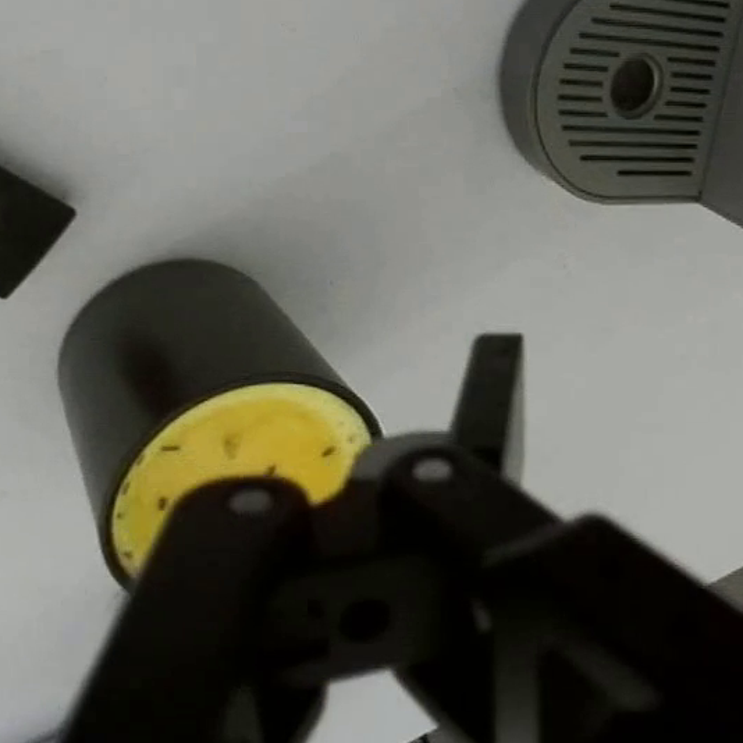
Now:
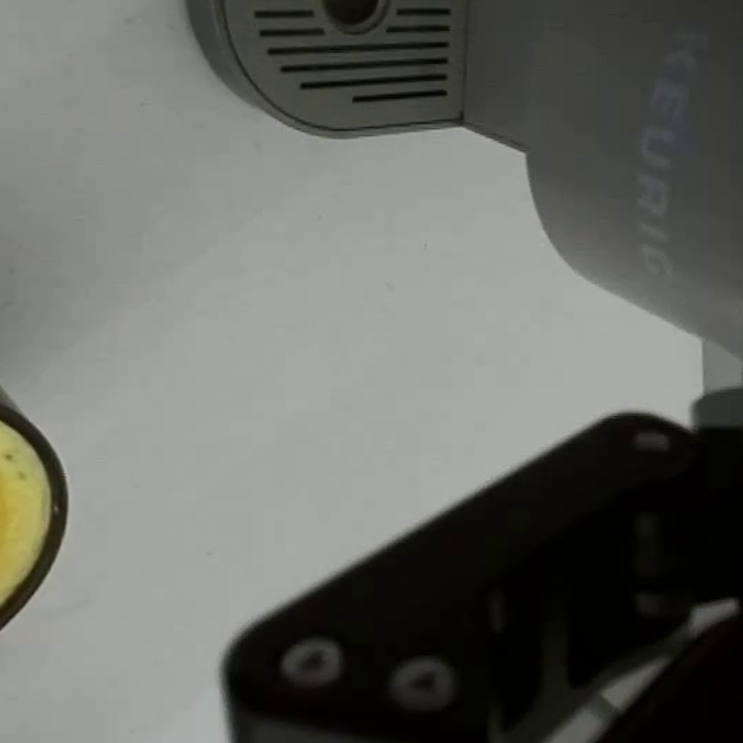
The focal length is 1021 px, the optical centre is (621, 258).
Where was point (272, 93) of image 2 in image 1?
[558, 162]
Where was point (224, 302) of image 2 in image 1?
[479, 327]
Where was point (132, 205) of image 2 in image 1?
[428, 238]
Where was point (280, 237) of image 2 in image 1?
[531, 278]
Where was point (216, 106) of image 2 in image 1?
[505, 164]
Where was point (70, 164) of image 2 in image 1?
[391, 201]
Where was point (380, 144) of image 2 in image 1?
[623, 208]
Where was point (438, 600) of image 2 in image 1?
on the gripper
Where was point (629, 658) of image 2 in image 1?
on the gripper
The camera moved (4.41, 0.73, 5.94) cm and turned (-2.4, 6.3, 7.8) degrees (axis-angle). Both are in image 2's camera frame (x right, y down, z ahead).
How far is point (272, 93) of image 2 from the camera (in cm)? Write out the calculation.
Same point in image 1: (558, 162)
Lens distortion: small
Corrected for the turn = (558, 162) rotated by (2.4, -6.3, -7.8) degrees = (428, 134)
Shift in x = 428 - 272 = 156 px
Pixels from centre = 428 - 621 = -193 px
Depth = (focal length × move right - pixels from centre × move ahead) / shift = (1021 × 4.41 - (-193) × 5.94) / 156 = (4502.61 - (-1146.42)) / 156 = 5649.03 / 156 = 36.2 cm
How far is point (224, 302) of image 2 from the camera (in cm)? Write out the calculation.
Same point in image 1: (479, 327)
Lens distortion: small
Corrected for the turn = (479, 327) rotated by (2.4, -6.3, -7.8) degrees = (371, 312)
Shift in x = 371 - 224 = 147 px
Pixels from centre = 371 - 621 = -250 px
Depth = (focal length × move right - pixels from centre × move ahead) / shift = (1021 × 4.41 - (-250) × 5.94) / 147 = (4502.61 - (-1485)) / 147 = 5987.61 / 147 = 40.7 cm
